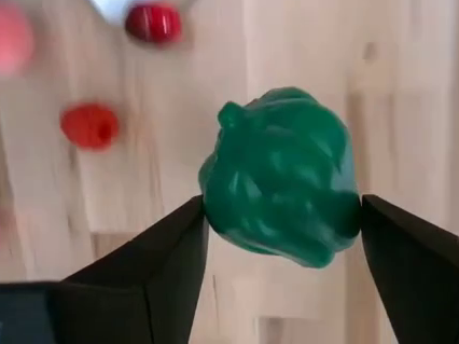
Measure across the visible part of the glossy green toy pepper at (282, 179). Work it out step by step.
Actual size ≈ 4.1 cm
Edges: (204, 192), (352, 169)
Size in pixels = √((352 − 204)² + (192 − 169)²) = 150 px
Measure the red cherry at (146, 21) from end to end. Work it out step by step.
Actual size ≈ 2.3 cm
Edges: (127, 18), (181, 28)
Size in pixels = √((181 − 127)² + (28 − 18)²) = 55 px
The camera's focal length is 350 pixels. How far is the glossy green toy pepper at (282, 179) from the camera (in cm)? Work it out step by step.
Distance from the camera = focal length × actual size / size in pixels = 350 × 4.1 / 150 = 9.6 cm
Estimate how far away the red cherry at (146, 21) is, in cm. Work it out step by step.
Distance from the camera = focal length × actual size / size in pixels = 350 × 2.3 / 55 = 14.6 cm
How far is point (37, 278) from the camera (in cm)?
19.8
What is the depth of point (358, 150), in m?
0.158
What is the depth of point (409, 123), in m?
0.152
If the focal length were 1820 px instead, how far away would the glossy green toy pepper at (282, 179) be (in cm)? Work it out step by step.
Distance from the camera = focal length × actual size / size in pixels = 1820 × 4.1 / 150 = 49.7 cm
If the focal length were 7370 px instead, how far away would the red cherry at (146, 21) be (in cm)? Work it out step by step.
Distance from the camera = focal length × actual size / size in pixels = 7370 × 2.3 / 55 = 308.2 cm
